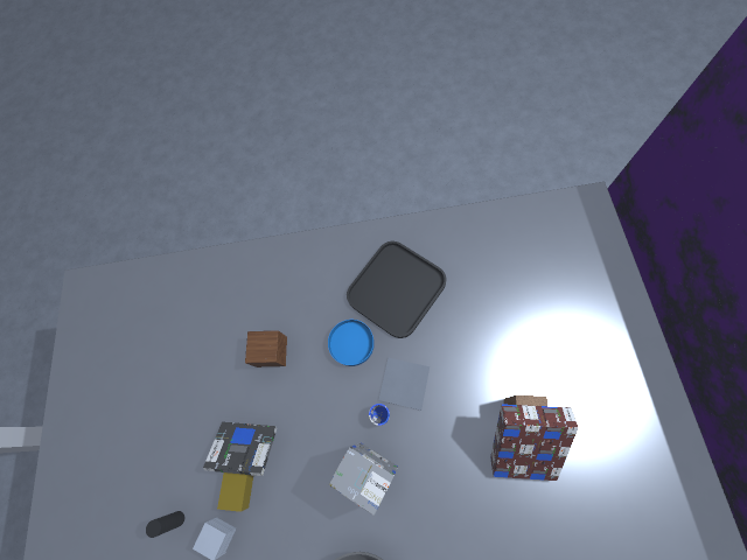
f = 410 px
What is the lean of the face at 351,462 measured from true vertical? 90°
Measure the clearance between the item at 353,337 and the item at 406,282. 1.4 cm
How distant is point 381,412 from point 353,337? 14.7 cm
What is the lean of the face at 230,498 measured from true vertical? 90°
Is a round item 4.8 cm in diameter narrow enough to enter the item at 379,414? no
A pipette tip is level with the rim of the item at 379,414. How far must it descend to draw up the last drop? 3.7 cm
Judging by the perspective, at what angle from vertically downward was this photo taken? 20°
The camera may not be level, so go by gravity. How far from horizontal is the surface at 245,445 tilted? 28°
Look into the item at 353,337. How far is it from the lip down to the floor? 1.7 cm
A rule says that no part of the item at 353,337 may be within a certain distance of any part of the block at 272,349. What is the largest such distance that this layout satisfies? 8.6 cm
